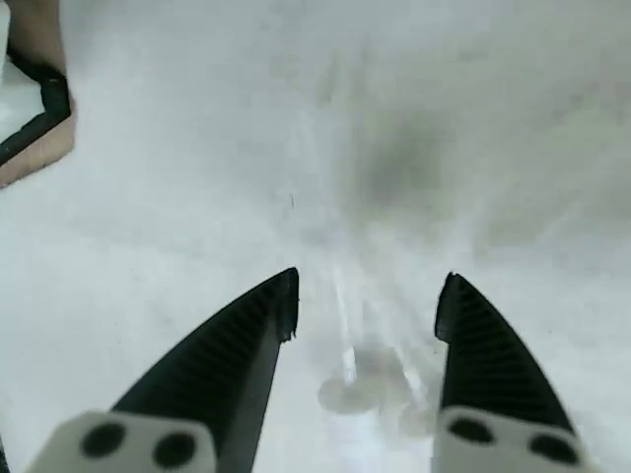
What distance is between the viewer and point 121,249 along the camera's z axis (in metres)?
0.185

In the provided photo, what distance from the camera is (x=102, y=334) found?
0.673ft

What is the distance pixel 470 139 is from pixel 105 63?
13.1 cm

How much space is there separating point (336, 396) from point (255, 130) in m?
0.106

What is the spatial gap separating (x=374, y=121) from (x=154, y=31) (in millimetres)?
82

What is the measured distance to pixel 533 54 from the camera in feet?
0.409

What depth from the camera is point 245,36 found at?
0.145 metres

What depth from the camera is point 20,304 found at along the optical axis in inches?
8.56

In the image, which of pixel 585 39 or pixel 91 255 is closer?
pixel 585 39

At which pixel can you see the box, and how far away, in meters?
(30,163), 0.186 meters

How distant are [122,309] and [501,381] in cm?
16.3

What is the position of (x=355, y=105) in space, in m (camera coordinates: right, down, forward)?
(0.010, -0.042, 0.142)

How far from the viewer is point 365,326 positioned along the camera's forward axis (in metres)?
0.163

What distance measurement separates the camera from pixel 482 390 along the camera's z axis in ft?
0.286

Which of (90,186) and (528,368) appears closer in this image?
(528,368)

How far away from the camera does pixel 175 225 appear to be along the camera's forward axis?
0.566ft

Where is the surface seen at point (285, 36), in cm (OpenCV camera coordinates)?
(-1.2, -6.4, 14.2)

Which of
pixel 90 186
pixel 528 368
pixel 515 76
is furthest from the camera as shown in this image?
pixel 90 186
